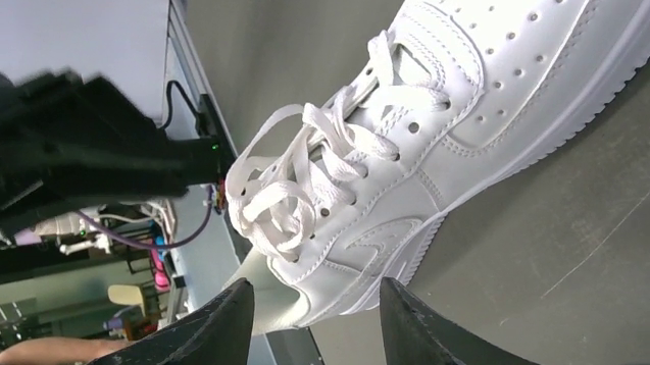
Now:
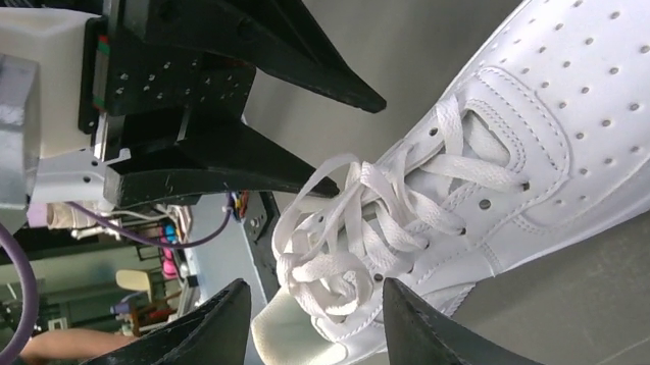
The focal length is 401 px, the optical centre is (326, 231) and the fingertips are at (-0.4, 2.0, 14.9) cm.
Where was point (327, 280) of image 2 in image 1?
[279, 220]
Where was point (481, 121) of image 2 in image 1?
[407, 52]
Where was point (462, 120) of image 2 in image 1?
[392, 54]
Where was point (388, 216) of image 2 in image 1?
[330, 151]
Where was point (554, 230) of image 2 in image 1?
[483, 151]
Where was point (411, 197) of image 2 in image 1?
[350, 131]
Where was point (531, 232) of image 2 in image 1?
[461, 155]
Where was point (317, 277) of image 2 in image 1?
[269, 217]
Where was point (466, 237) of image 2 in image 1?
[401, 162]
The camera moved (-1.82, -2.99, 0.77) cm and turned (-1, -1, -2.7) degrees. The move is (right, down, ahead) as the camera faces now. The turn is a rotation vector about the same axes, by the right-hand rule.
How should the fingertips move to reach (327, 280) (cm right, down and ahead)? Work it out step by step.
Match in image 1: (279, 220)
Lens distortion: small
Without the rotation = (279, 220) rotated by (1, 1, 2.7) degrees = (287, 211)
Shift in y = 211 - 280 = -69 px
Pixels from centre = 211 - 231 = -20 px
Depth = (focal length * move down - pixels from centre * move ahead) / shift = (401 * (-2.99) - (-20) * 0.77) / (-69) = (-1198.99 - (-15.4)) / (-69) = -1183.59 / (-69) = 17.2 cm
Right of the camera = (x - centre x) * depth / focal length = (327 - 326) * 17.2 / 401 = 0.0 cm
Down from the camera = (y - centre y) * depth / focal length = (280 - 231) * 17.2 / 401 = 2.1 cm
Offset = (right, down, depth) - fingertips = (0.0, 2.1, 17.2) - (-0.4, 2.0, 14.9) = (0.4, 0.1, 2.3) cm
If I closed now, would that point be between the fingertips? maybe
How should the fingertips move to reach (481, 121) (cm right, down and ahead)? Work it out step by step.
Match in image 1: (407, 52)
Lens distortion: small
Without the rotation = (407, 52) rotated by (1, 1, 2.7) degrees = (424, 47)
Shift in y = 47 - 121 = -74 px
Pixels from centre = 47 - 231 = -184 px
Depth = (focal length * move down - pixels from centre * move ahead) / shift = (401 * (-2.99) - (-184) * 0.77) / (-74) = (-1198.99 - (-141.68)) / (-74) = -1057.31 / (-74) = 14.3 cm
Right of the camera = (x - centre x) * depth / focal length = (481 - 326) * 14.3 / 401 = 5.5 cm
Down from the camera = (y - centre y) * depth / focal length = (121 - 231) * 14.3 / 401 = -3.9 cm
Offset = (right, down, depth) - fingertips = (5.5, -3.9, 14.3) - (-0.4, 2.0, 14.9) = (5.9, -5.9, -0.6) cm
If I closed now, would that point be between the fingertips? no
